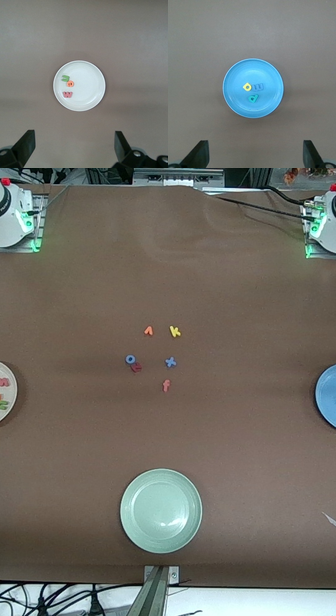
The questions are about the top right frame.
What's the fingertip-to-target distance if the target is the blue plate at [232, 102]?
=> 38.5 cm
